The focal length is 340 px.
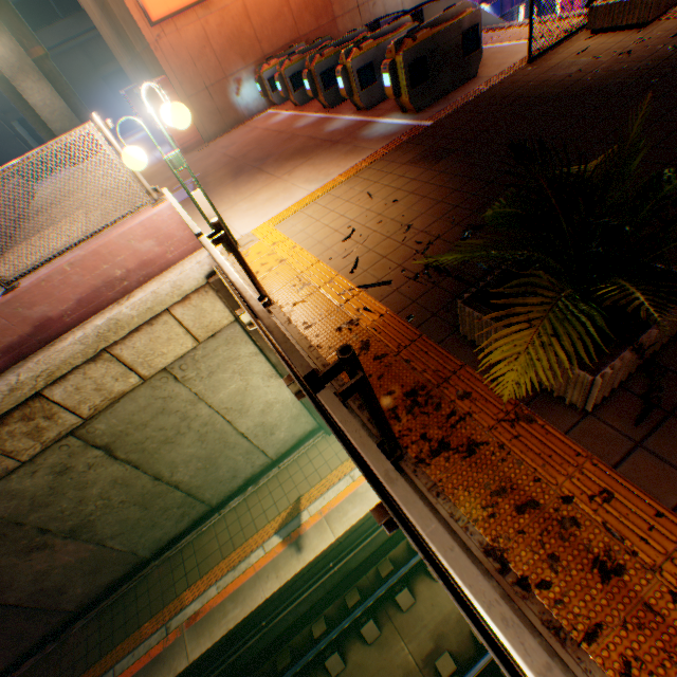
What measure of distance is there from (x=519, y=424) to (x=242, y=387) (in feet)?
21.2

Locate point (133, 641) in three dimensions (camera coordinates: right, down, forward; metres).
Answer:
(-4.86, 7.19, 8.03)

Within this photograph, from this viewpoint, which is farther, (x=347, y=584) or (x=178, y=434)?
(x=347, y=584)

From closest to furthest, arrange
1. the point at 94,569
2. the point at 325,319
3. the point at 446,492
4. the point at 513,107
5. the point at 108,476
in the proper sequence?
the point at 446,492
the point at 325,319
the point at 513,107
the point at 108,476
the point at 94,569

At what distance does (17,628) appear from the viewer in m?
7.91

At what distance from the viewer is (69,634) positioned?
867 centimetres

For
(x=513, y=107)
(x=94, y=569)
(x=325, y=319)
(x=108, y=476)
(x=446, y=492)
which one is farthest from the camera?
(x=94, y=569)

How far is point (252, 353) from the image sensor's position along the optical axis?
7.40m

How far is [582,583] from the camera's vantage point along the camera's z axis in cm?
171

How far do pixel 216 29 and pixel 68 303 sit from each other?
10480 mm

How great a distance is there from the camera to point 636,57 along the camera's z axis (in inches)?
209

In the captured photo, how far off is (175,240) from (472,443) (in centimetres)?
545

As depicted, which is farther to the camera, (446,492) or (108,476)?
(108,476)

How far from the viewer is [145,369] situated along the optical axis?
6285 millimetres

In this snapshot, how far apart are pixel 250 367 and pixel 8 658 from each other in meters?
9.36

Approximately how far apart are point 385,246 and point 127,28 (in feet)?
44.7

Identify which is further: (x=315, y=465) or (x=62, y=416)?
(x=315, y=465)

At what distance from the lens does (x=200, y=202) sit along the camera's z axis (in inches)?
195

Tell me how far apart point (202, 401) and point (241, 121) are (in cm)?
1031

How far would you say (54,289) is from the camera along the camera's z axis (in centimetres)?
512

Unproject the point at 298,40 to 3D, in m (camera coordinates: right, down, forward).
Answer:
(-1.38, -10.36, 11.77)

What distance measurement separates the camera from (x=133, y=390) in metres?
6.43

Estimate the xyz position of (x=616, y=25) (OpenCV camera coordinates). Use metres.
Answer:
(5.02, -5.65, 6.12)
